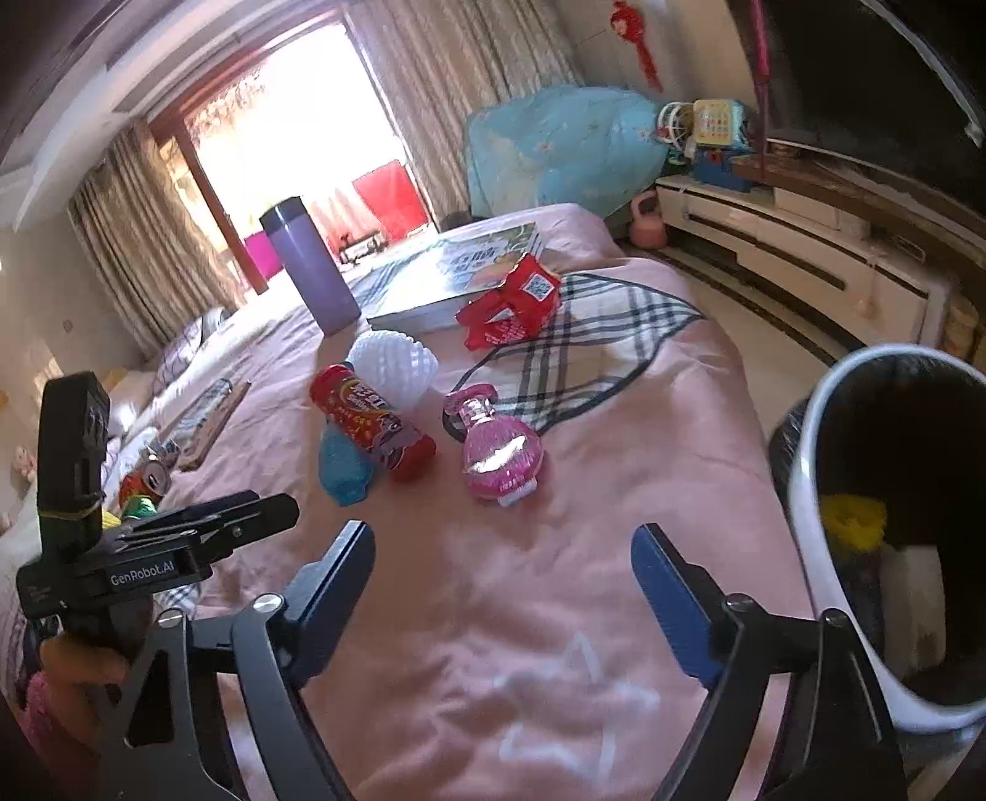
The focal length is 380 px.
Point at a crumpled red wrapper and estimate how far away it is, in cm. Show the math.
Location: (512, 302)
Endpoints: (492, 288), (534, 337)
Apparent span = √((534 - 492)² + (337 - 288)²) = 65 px
True span ≈ 4.4 cm
Distance = focal length · true span / apparent span = 380 · 4.4 / 65 = 25.7 cm
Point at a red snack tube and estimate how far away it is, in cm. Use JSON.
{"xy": [370, 419], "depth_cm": 20.4}
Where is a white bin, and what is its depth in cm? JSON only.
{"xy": [814, 493], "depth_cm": 9.8}
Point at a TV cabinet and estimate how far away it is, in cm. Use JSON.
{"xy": [802, 247], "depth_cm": 64.8}
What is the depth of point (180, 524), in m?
0.134
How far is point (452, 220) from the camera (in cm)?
189.8
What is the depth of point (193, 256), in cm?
142.2
